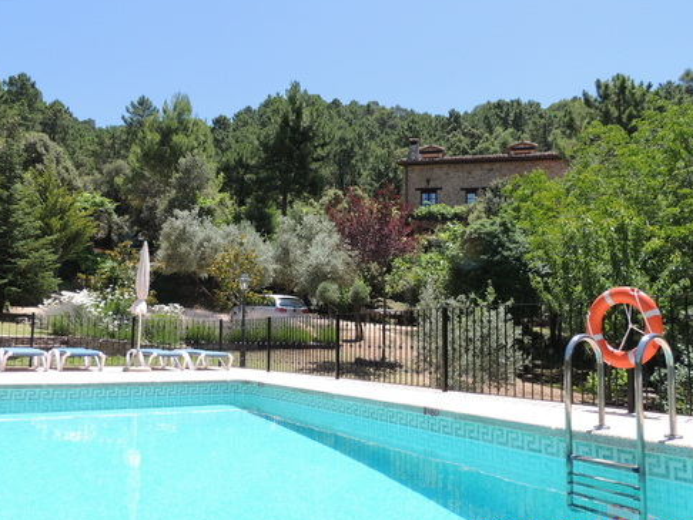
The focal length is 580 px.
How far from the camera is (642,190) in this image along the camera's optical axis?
12.7 m

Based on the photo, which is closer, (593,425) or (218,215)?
(593,425)

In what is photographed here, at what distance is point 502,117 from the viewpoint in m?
48.9

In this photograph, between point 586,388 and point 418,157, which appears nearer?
point 586,388

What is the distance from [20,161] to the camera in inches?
1179

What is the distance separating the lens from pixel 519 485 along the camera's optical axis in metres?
4.99

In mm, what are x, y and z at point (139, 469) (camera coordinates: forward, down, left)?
(5236, 1929, 1909)

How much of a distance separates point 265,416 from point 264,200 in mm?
22998

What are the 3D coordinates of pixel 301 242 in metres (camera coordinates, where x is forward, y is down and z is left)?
(23.25, -0.69, 1.81)

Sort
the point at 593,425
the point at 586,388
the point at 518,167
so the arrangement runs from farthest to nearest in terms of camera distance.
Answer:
the point at 518,167, the point at 586,388, the point at 593,425

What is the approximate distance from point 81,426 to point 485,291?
9950mm

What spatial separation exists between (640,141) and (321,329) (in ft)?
31.1

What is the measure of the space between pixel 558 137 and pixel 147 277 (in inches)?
767

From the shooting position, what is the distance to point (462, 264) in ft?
49.4

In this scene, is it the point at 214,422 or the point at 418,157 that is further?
the point at 418,157

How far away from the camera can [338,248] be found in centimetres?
1760

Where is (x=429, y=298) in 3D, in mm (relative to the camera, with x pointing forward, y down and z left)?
(14369, 957, -2069)

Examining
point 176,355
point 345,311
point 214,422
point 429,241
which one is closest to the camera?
point 214,422

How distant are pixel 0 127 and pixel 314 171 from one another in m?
21.4

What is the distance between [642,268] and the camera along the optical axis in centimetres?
1080

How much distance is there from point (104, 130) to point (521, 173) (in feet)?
99.3

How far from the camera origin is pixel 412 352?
1110 centimetres

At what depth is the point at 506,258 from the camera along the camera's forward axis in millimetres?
14652
